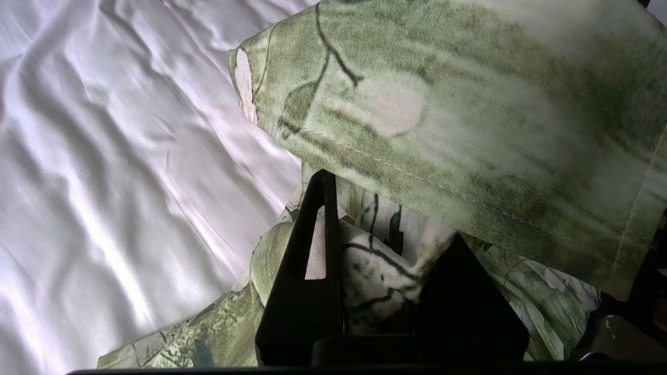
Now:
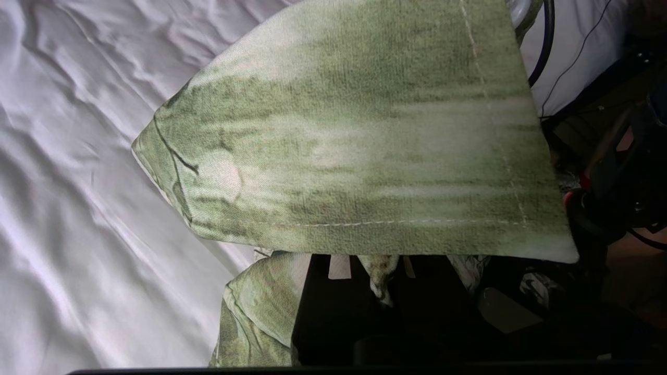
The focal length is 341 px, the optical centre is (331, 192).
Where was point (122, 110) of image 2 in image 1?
[199, 84]
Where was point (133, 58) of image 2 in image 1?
[210, 24]
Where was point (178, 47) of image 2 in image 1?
[258, 12]
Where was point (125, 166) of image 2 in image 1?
[202, 148]
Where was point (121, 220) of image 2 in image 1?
[197, 211]
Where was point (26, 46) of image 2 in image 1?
[103, 10]
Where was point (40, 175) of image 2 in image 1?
[116, 156]
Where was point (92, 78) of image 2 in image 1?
[168, 47]
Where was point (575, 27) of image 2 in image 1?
out of view
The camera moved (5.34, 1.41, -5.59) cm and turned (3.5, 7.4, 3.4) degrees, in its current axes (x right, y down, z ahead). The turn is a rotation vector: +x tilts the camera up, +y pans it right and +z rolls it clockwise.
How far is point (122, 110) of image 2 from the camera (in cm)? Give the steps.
Match in image 1: (199, 84)
Lens distortion: small
With the camera's turn undone = (199, 84) rotated by (-3.5, -7.4, -3.4) degrees = (142, 110)
Parallax in x = 142 - 122 = 20 px
Pixels from centre = 142 - 331 = -189 px
Depth = (focal length * move right - pixels from centre * move ahead) / parallax = (341 * 5.34 - (-189) * (-5.59)) / 20 = (1820.94 - 1056.51) / 20 = 764.43 / 20 = 38.2 cm
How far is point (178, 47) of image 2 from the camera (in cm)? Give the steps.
Match in image 1: (258, 12)
Lens distortion: small
With the camera's turn undone = (258, 12) rotated by (-3.5, -7.4, -3.4) degrees = (203, 37)
Parallax in x = 203 - 178 = 25 px
Pixels from centre = 203 - 331 = -128 px
Depth = (focal length * move right - pixels from centre * move ahead) / parallax = (341 * 5.34 - (-128) * (-5.59)) / 25 = (1820.94 - 715.52) / 25 = 1105.42 / 25 = 44.2 cm
